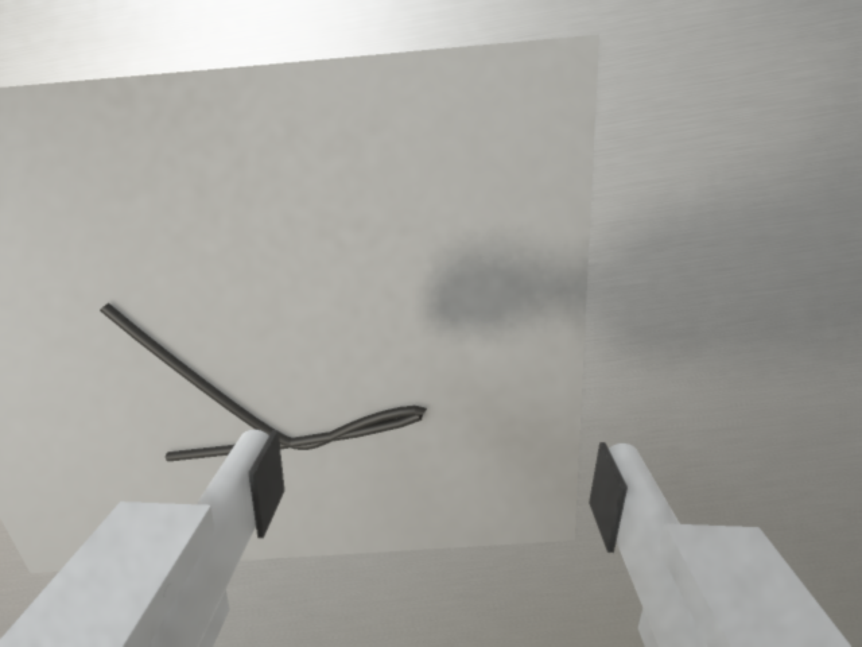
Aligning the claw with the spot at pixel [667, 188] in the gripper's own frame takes 0.104 m to the right and 0.067 m up.
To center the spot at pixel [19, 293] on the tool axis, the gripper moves 0.212 m to the left and 0.016 m up.
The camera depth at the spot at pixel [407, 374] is 0.266 m.
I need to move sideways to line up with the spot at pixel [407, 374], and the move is 0.018 m to the left.
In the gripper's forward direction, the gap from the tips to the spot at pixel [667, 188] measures 0.119 m.
